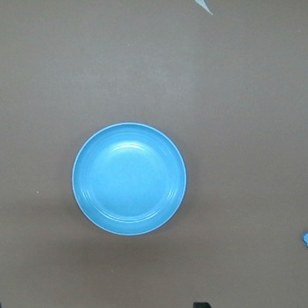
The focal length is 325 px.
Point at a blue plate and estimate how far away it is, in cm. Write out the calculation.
Location: (129, 179)
Opposite edges: (72, 179), (186, 179)
Apparent span = 186 - 72 = 114 px
Real span ≈ 19.8 cm
Distance = focal length * real span / apparent span = 325 * 19.8 / 114 = 56.4 cm
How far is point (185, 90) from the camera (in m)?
0.557
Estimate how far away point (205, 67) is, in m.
0.550
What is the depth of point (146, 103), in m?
0.562
